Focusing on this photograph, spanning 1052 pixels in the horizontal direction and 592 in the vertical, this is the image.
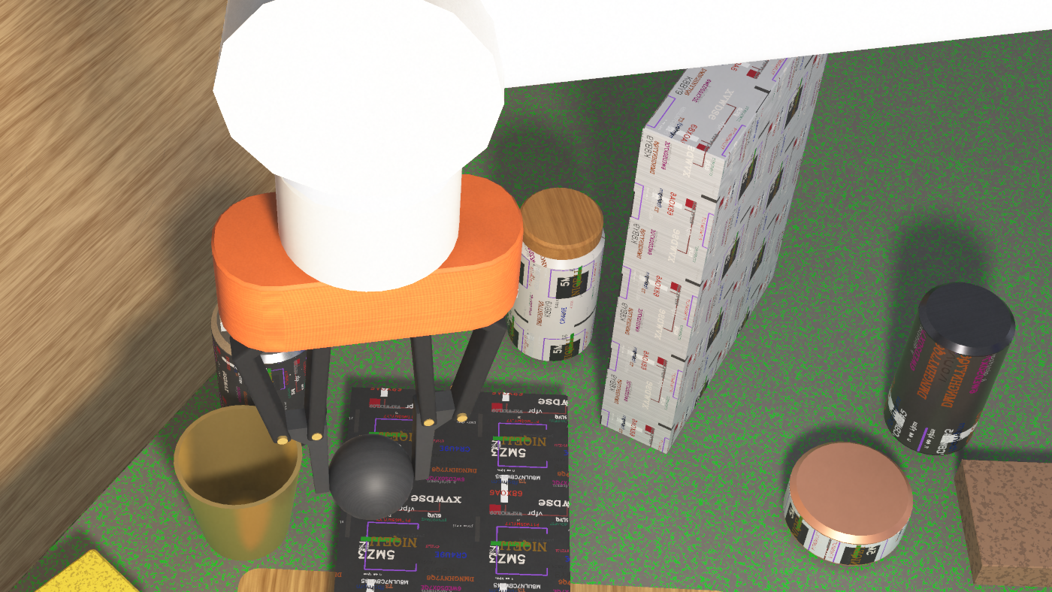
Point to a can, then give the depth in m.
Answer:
(948, 367), 1.185 m

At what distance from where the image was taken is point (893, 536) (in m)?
1.178

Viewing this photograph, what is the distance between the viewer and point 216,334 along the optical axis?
1160mm

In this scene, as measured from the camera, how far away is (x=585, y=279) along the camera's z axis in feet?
4.043

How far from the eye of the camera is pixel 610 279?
1356 millimetres

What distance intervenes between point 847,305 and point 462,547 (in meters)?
0.383

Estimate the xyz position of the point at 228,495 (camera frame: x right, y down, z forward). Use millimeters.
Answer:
(-204, 137, 1201)

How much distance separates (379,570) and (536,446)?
148 mm

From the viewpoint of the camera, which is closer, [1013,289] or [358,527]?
[358,527]

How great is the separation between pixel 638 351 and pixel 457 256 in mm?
522

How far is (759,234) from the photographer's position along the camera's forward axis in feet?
4.043

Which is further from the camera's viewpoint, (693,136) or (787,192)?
(787,192)

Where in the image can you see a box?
(703, 234)

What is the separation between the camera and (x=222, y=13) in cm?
138.3

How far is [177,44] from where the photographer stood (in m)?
1.345

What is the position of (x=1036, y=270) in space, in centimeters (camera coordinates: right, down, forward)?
(40.5, -2.0, 138.7)

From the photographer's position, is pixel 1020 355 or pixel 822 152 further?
pixel 822 152

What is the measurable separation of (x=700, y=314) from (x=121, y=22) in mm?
473

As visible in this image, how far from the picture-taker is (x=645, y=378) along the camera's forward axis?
1202 millimetres
